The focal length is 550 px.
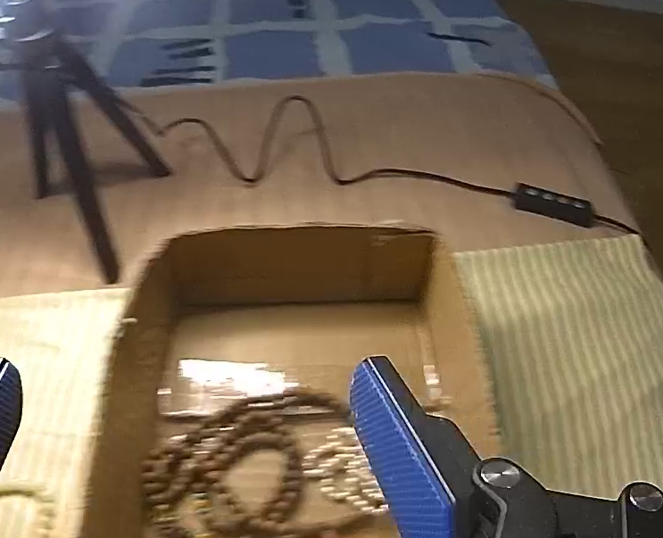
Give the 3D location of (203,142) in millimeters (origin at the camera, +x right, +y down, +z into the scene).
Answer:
(-112, -112, 465)

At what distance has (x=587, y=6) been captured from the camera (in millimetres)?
1503

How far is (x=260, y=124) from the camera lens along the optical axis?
481 mm

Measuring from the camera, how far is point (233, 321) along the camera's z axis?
1.081ft

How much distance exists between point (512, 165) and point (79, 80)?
349 mm

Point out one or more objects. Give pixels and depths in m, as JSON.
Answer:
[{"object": "cardboard box", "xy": [109, 430], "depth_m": 0.231}]

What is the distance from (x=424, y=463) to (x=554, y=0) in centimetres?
182.0

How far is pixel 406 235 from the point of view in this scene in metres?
0.308

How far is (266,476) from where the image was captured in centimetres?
27.0

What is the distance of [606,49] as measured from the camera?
4.321ft

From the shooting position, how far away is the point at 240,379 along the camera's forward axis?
0.999 feet

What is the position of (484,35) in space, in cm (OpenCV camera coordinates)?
(20.9, -28.3, 63.6)

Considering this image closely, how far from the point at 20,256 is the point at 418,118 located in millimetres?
364

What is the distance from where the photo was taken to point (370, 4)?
0.694 metres

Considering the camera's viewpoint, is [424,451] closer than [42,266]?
Yes

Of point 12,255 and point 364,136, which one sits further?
point 364,136

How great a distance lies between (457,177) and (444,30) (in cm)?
30.2

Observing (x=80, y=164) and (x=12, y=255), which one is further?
(x=12, y=255)
